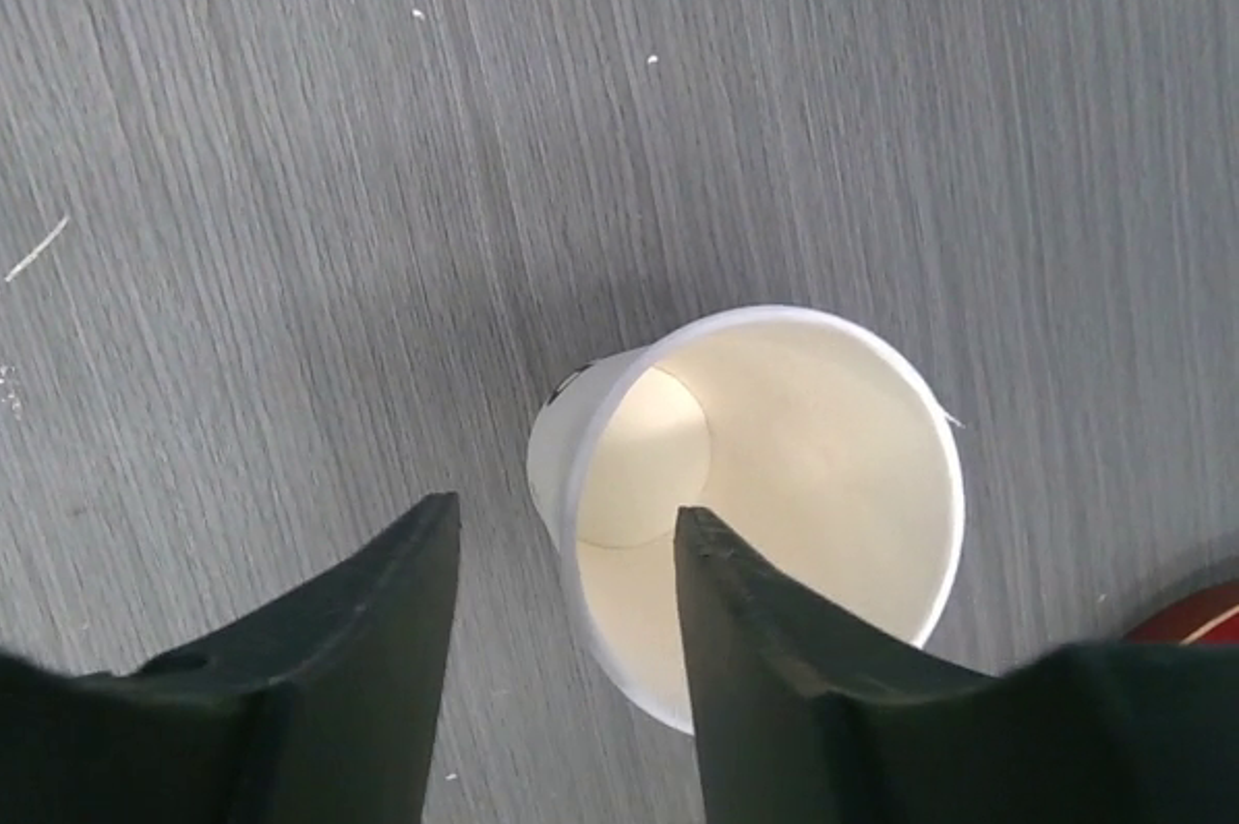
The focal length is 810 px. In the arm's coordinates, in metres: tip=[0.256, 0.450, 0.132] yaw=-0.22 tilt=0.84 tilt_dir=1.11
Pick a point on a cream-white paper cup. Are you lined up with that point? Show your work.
Cream-white paper cup: pixel (786, 419)
Where the gripper would land if lowered vertically: (563, 524)
Offset right in the picture ≈ 0.072 m
Offset up in the picture ≈ 0.016 m
Picture right, in the arm's axes = (cos(yaw), sin(yaw)) = (cos(-0.22), sin(-0.22)) = (0.976, -0.218)
Picture up, in the arm's axes = (-sin(yaw), cos(yaw)) = (0.218, 0.976)
Move = offset right · picture right + offset up · picture up = 0.072 · (0.976, -0.218) + 0.016 · (0.218, 0.976) = (0.074, 0.000) m
Goal = tip + move = (0.256, 0.450) + (0.074, 0.000) = (0.330, 0.450) m
Distance to move = √(0.074² + 0.000²) = 0.074 m
Lined up (within 0.02 m)? 0.074 ≥ 0.02, so no
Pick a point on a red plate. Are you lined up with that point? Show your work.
Red plate: pixel (1204, 620)
Where the gripper would land if lowered vertically: (563, 524)
Offset right in the picture ≈ 0.274 m
Offset up in the picture ≈ -0.066 m
Picture right, in the arm's axes = (cos(yaw), sin(yaw)) = (cos(-0.22), sin(-0.22)) = (0.976, -0.218)
Picture up, in the arm's axes = (-sin(yaw), cos(yaw)) = (0.218, 0.976)
Move = offset right · picture right + offset up · picture up = 0.274 · (0.976, -0.218) + (-0.066) · (0.218, 0.976) = (0.253, -0.124) m
Goal = tip + move = (0.256, 0.450) + (0.253, -0.124) = (0.509, 0.326) m
Distance to move = √(0.253² + (-0.124)²) = 0.282 m
Lined up (within 0.02 m)? 0.282 ≥ 0.02, so no
